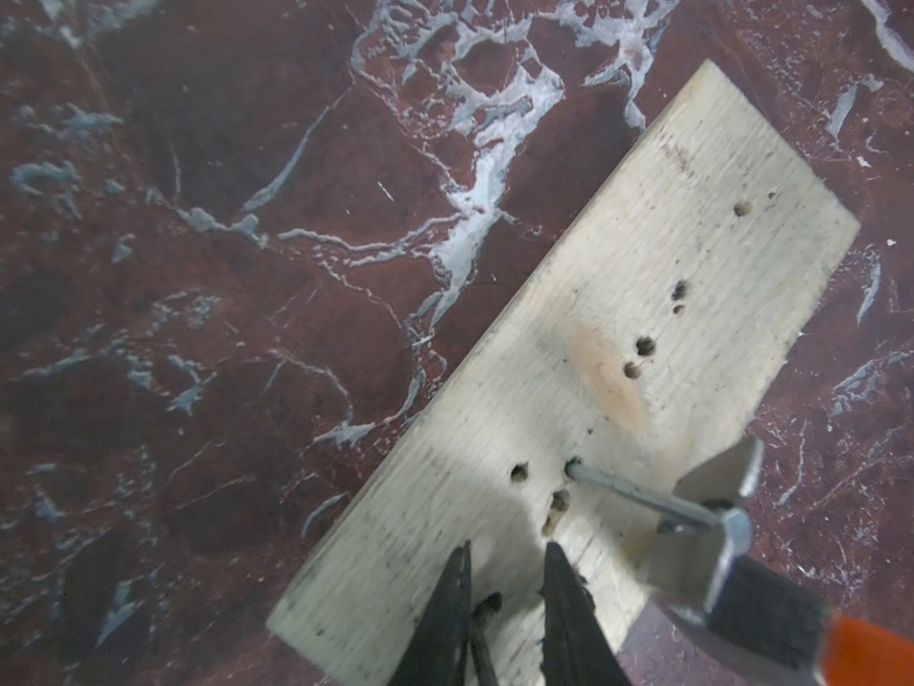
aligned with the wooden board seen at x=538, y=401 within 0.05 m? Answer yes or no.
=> yes
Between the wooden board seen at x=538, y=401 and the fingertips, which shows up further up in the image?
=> In the image, the wooden board seen at x=538, y=401 appears further up.
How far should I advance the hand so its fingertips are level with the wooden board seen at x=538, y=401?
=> The wooden board seen at x=538, y=401 is 1.0 in ahead.
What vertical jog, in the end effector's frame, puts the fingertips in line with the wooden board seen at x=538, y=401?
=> Go 1.0 in up.
